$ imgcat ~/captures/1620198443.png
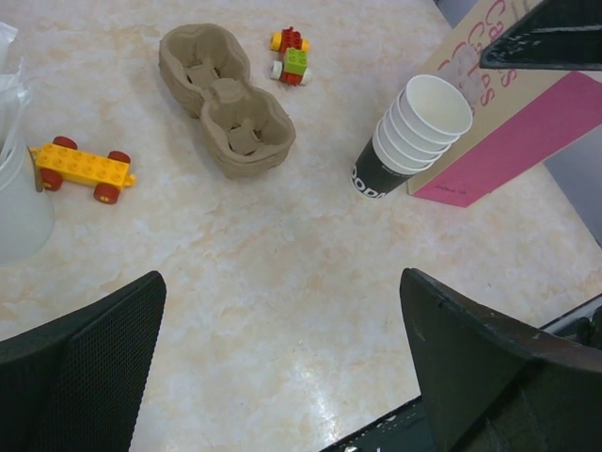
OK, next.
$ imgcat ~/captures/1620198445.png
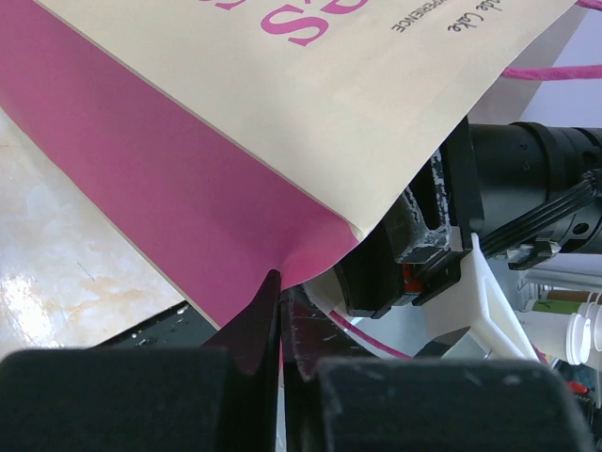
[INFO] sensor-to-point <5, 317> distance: 27.7 centimetres
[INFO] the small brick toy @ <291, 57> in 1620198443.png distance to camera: 61.7 centimetres
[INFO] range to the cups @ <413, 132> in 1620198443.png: 46.8 centimetres
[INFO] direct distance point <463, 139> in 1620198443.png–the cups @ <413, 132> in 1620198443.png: 11.9 centimetres
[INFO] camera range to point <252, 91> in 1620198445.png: 11.9 centimetres
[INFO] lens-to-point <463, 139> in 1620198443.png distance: 54.9 centimetres
